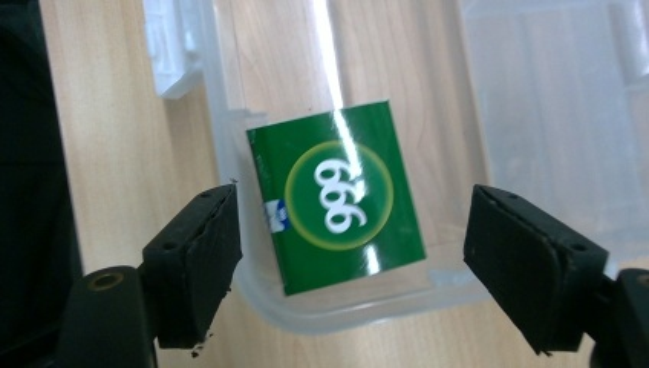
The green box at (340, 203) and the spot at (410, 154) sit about 10.9 cm from each other.
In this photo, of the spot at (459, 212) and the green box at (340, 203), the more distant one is the spot at (459, 212).
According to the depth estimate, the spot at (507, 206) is 8.2 cm from the camera.
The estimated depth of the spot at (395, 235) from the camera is 17.0 cm.
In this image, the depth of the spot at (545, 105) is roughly 27.0 cm.
